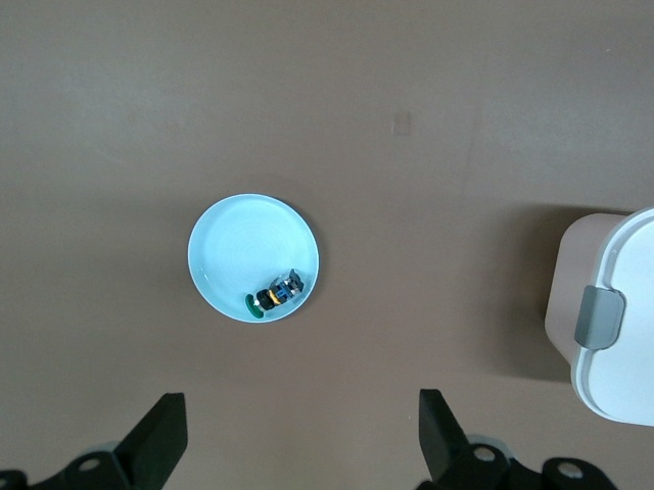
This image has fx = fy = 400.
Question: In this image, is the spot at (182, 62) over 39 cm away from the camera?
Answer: yep

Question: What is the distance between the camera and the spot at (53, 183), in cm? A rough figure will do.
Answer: approximately 56 cm

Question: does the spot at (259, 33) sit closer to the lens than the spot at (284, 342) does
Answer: yep

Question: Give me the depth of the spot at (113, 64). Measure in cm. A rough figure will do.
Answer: approximately 52 cm

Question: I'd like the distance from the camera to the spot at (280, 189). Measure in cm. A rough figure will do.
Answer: approximately 54 cm

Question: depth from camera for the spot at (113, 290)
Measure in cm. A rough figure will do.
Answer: approximately 59 cm

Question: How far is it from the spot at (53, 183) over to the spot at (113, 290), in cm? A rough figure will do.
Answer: approximately 17 cm

